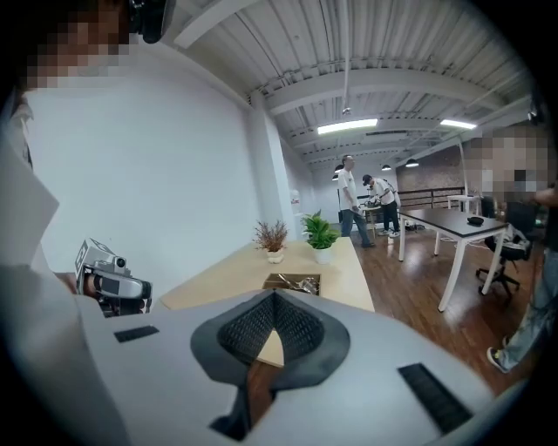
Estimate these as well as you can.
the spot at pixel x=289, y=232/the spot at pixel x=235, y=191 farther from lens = spot at pixel x=289, y=232
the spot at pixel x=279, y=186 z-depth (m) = 1.74
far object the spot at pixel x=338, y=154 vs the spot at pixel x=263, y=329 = spot at pixel x=338, y=154
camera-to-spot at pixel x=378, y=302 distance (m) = 0.99
